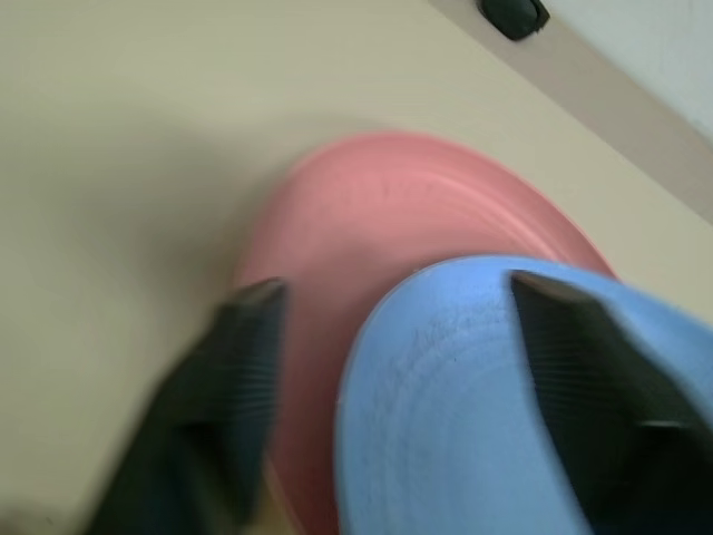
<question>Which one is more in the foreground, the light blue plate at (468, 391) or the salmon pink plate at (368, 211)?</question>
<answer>light blue plate</answer>
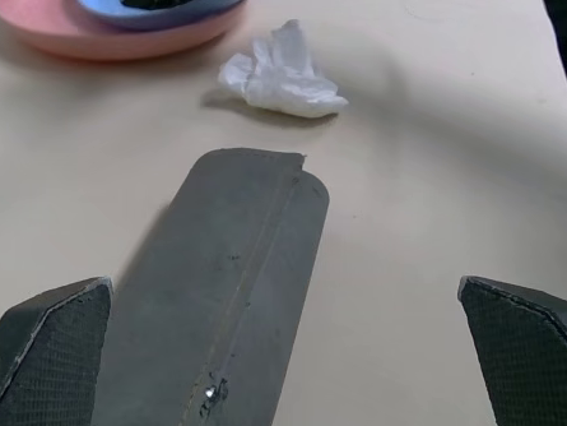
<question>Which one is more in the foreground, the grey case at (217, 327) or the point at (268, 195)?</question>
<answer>grey case at (217, 327)</answer>
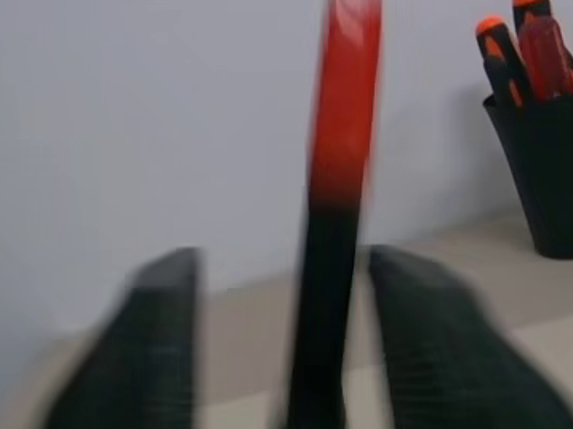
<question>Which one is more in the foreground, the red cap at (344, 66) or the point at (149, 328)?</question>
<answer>point at (149, 328)</answer>
